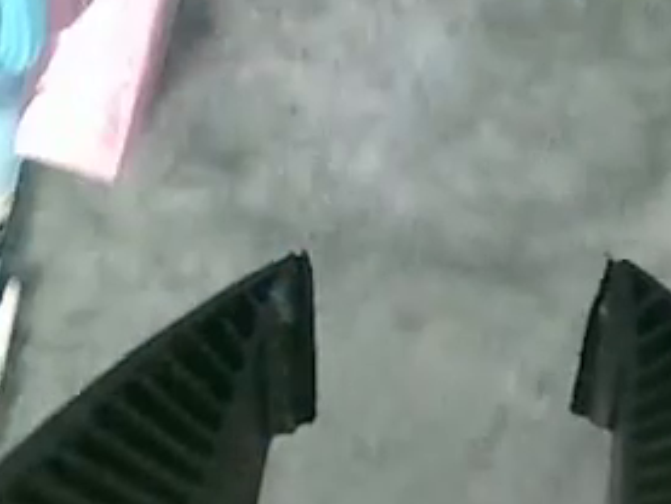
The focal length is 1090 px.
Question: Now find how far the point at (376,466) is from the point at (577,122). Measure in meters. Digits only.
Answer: 0.077

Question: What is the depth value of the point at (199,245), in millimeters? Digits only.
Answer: 194

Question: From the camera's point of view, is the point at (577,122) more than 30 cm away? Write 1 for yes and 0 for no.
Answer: 0

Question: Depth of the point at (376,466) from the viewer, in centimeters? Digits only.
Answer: 21.2

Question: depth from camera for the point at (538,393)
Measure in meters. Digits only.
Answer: 0.202

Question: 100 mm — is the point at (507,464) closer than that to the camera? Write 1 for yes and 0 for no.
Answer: 0

